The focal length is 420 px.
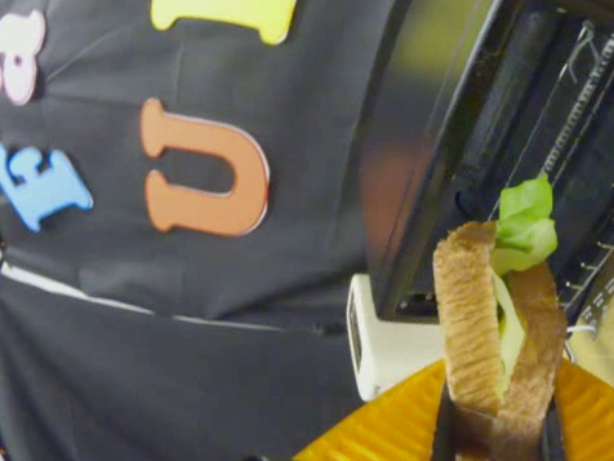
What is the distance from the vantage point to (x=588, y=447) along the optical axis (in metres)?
0.068

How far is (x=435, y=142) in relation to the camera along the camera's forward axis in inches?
8.21

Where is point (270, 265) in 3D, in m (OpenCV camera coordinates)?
(-0.085, 0.085, 0.912)

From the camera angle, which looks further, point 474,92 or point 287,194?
point 287,194

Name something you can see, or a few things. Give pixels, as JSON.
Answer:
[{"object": "open toaster oven", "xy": [564, 60]}, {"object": "sandwich", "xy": [497, 345]}]

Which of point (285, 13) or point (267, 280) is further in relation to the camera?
point (267, 280)

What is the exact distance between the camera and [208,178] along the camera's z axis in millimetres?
814

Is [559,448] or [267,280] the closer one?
[559,448]

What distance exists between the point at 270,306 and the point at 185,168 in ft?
1.353

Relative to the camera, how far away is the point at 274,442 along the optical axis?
904mm

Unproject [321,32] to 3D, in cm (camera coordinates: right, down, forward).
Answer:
(-0.5, -35.4, 60.5)

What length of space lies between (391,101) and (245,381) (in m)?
0.887

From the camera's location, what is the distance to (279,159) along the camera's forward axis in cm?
75.8

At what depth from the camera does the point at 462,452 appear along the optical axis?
3.94 inches

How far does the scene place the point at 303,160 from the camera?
0.749 metres

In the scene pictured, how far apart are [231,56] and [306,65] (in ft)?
0.466

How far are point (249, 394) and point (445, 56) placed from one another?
98.2 centimetres

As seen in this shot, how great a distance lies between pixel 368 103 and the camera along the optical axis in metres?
0.662
